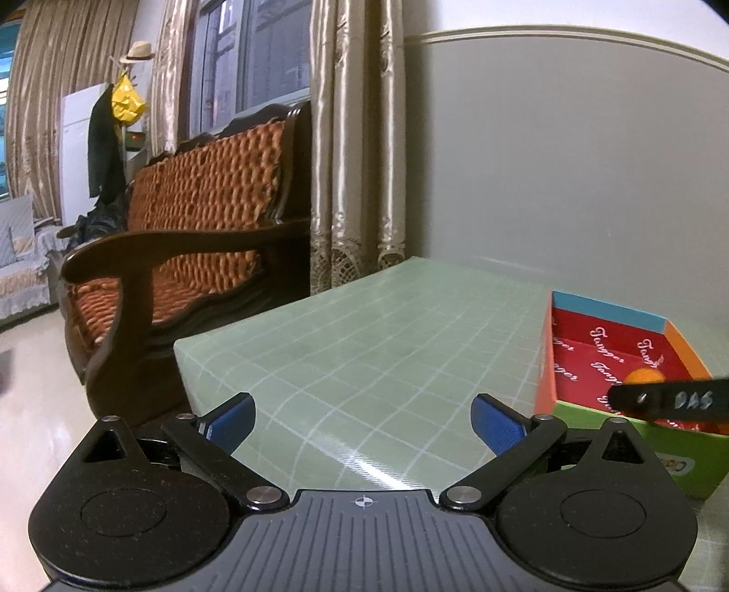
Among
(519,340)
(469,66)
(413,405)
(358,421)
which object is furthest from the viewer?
(469,66)

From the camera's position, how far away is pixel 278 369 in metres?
0.300

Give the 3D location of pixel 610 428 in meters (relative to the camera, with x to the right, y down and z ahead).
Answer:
(0.072, 0.033, 0.077)

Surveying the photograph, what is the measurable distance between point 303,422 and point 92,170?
7.416 ft

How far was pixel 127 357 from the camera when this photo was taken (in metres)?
0.528

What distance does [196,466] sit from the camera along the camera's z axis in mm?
69

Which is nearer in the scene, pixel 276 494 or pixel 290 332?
pixel 276 494

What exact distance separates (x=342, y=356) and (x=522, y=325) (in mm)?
237

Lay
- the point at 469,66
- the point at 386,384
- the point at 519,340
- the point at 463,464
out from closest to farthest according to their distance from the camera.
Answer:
the point at 463,464, the point at 386,384, the point at 519,340, the point at 469,66

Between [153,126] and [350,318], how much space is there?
77.77 inches

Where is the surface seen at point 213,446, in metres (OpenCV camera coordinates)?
(-0.039, 0.034, 0.077)

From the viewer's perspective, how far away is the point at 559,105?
0.493 metres

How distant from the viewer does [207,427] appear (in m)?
0.094

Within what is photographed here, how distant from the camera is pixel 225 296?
2.451ft

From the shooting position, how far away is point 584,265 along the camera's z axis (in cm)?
56.5

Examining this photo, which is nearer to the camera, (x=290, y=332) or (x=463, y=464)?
(x=463, y=464)

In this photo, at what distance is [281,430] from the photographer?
0.792ft

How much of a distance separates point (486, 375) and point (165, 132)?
6.516 ft

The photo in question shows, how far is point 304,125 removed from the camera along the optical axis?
74.9 centimetres

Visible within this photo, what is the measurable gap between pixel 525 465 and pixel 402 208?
0.711 meters

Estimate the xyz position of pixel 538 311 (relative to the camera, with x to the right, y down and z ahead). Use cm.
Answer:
(25.6, -0.5, 45.1)

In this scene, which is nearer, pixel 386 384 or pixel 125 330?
pixel 386 384

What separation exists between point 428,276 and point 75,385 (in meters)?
0.822
